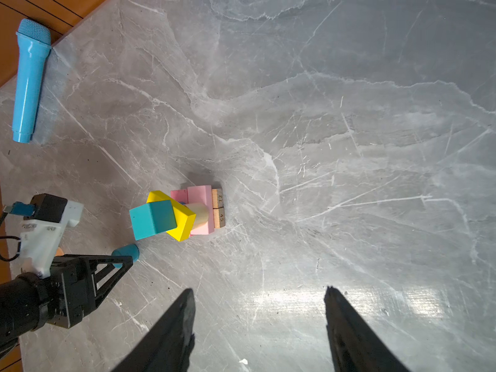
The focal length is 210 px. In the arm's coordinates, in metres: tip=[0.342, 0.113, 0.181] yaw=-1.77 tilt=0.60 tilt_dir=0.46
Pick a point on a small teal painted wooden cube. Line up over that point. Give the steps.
Small teal painted wooden cube: at (152, 217)
Spot straight below the gripper: (312, 224)
Gap right in the picture ≈ -0.138 m
Gap up in the picture ≈ 0.017 m
Picture right, in the arm's axes = (cos(yaw), sin(yaw)) = (cos(-1.77), sin(-1.77)) = (-0.198, -0.980)
Picture up, in the arm's axes = (-sin(yaw), cos(yaw)) = (0.980, -0.198)
Move = gap right * picture right + gap up * picture up = -0.138 * (-0.198, -0.980) + 0.017 * (0.980, -0.198) = (0.044, 0.132) m
New position = tip + move = (0.342, 0.113) + (0.044, 0.132) = (0.386, 0.245) m
Length of the move = sqrt(0.044^2 + 0.132^2) = 0.139 m
Lined up to begin with (within 0.02 m)? 0.139 >= 0.02, so no
